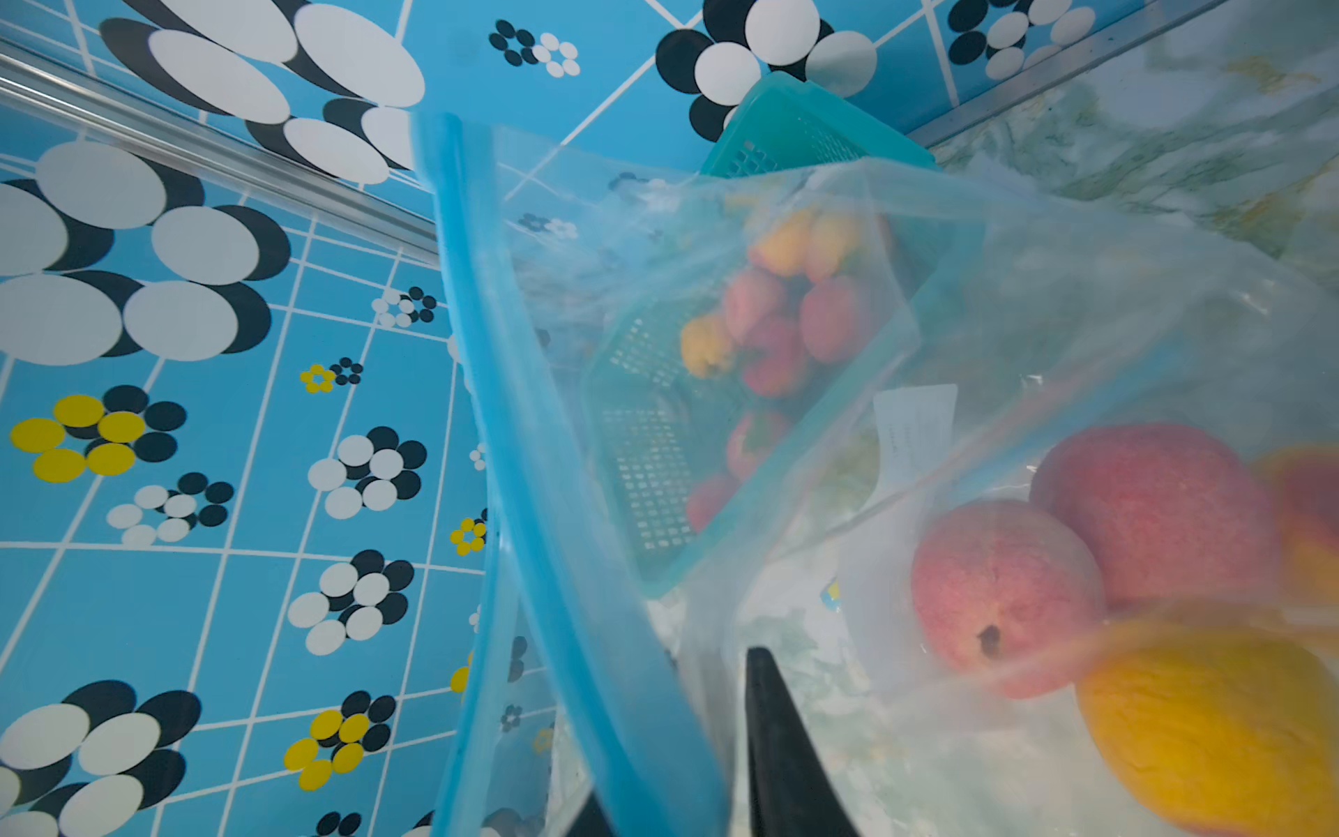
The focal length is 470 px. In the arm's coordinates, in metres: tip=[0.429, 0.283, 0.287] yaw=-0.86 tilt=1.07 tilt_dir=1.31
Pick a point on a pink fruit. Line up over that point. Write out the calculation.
Pink fruit: pixel (1006, 579)
Going straight down, the gripper lands at: (720, 673)
Gap right in the image ≈ 0.014 m
Gap up in the image ≈ 0.021 m
Image right, in the arm's axes = (cos(yaw), sin(yaw)) = (cos(-0.86), sin(-0.86)) = (0.652, -0.758)
Image up, in the arm's axes = (-sin(yaw), cos(yaw)) = (0.758, 0.652)
Move = gap right × image right + gap up × image up = 0.014 × (0.652, -0.758) + 0.021 × (0.758, 0.652) = (0.025, 0.003) m
Goal = tip + move = (0.429, 0.283) + (0.025, 0.003) = (0.454, 0.286) m
Length of the move = √(0.025² + 0.003²) = 0.025 m
Lined up before moving (within 0.02 m)? 0.025 ≥ 0.02, so no
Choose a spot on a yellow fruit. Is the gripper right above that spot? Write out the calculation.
Yellow fruit: pixel (1211, 710)
Going straight down, the gripper lands at: (720, 673)
Gap right in the image ≈ 0.067 m
Gap up in the image ≈ -0.021 m
Image right, in the arm's axes = (cos(yaw), sin(yaw)) = (cos(-0.86), sin(-0.86)) = (0.652, -0.758)
Image up, in the arm's axes = (-sin(yaw), cos(yaw)) = (0.758, 0.652)
Move = gap right × image right + gap up × image up = 0.067 × (0.652, -0.758) + (-0.021) × (0.758, 0.652) = (0.028, -0.064) m
Goal = tip + move = (0.429, 0.283) + (0.028, -0.064) = (0.457, 0.219) m
Length of the move = √(0.028² + (-0.064)²) = 0.070 m
Lined up (within 0.02 m)? 0.070 ≥ 0.02, so no
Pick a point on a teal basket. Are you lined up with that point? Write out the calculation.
Teal basket: pixel (783, 123)
Going straight down, the gripper lands at: (720, 673)
Gap right in the image ≈ -0.089 m, ignoring height (the point only appears right of the landing spot because of the viewpoint)
Gap up in the image ≈ 0.366 m
Image right, in the arm's axes = (cos(yaw), sin(yaw)) = (cos(-0.86), sin(-0.86)) = (0.652, -0.758)
Image up, in the arm's axes = (-sin(yaw), cos(yaw)) = (0.758, 0.652)
Move = gap right × image right + gap up × image up = -0.089 × (0.652, -0.758) + 0.366 × (0.758, 0.652) = (0.219, 0.306) m
Goal = tip + move = (0.429, 0.283) + (0.219, 0.306) = (0.648, 0.589) m
Length of the move = √(0.219² + 0.306²) = 0.376 m
Lined up (within 0.02 m)? 0.376 ≥ 0.02, so no
